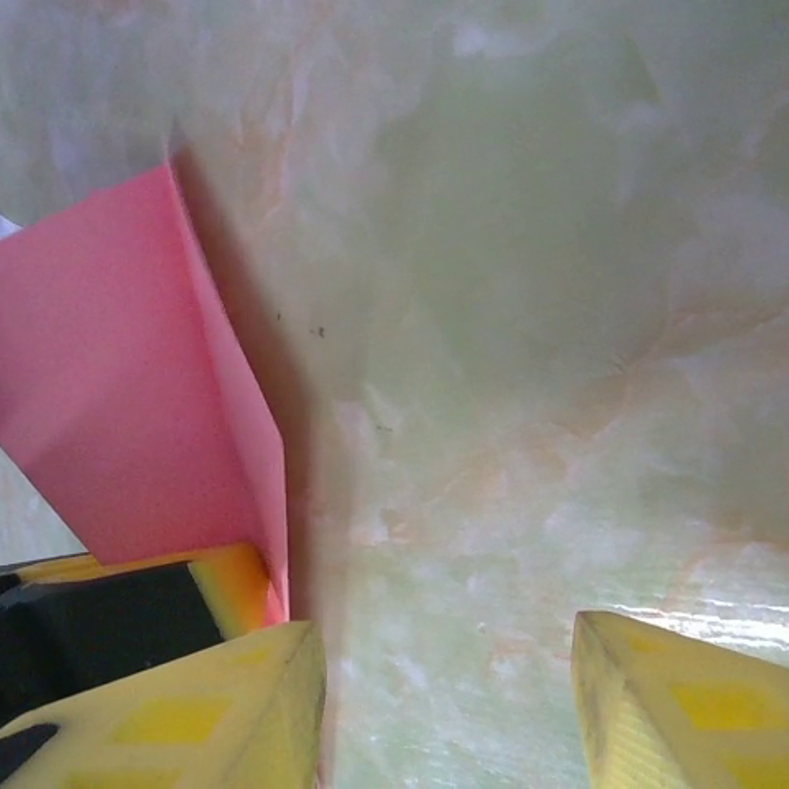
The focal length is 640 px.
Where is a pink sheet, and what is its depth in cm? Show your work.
Pixel: (81, 336)
Opposite edges: (25, 473), (254, 379)
Apparent size = √((254 − 25)² + (473 − 379)²) = 248 px
Actual size ≈ 6.5 cm
Depth = focal length × actual size / apparent size = 640 × 6.5 / 248 = 16.8 cm
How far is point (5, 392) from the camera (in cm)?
16.9
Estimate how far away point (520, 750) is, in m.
0.15
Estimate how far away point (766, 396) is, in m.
0.10
